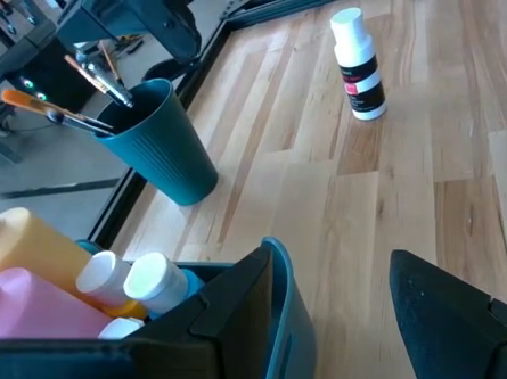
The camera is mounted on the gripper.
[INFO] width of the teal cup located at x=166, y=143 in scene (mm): 67
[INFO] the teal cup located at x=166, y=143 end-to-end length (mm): 104
